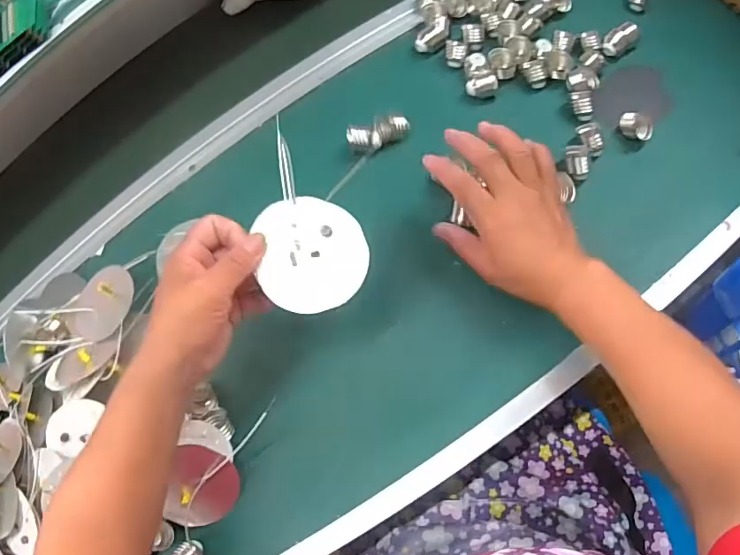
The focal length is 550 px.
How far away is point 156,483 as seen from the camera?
305 mm

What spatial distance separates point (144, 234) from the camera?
0.529 m

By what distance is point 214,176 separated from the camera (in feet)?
1.764

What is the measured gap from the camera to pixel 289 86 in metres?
0.556

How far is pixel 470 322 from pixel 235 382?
207 mm

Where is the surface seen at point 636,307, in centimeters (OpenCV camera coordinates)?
(18.1, 1.4, 33.7)

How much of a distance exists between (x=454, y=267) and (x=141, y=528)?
0.323 meters

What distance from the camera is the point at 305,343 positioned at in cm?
45.5

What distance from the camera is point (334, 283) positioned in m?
0.355

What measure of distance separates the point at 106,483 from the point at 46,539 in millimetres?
56

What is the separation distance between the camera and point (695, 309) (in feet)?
1.778

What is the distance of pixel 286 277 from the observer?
14.11 inches

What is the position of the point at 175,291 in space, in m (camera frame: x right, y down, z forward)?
(-0.121, 0.007, 0.326)

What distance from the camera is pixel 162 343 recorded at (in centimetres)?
31.2

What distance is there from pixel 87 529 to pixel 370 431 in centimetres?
24.3

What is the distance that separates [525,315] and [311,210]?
0.212 m

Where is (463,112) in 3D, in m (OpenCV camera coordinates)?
(0.095, -0.165, 0.519)
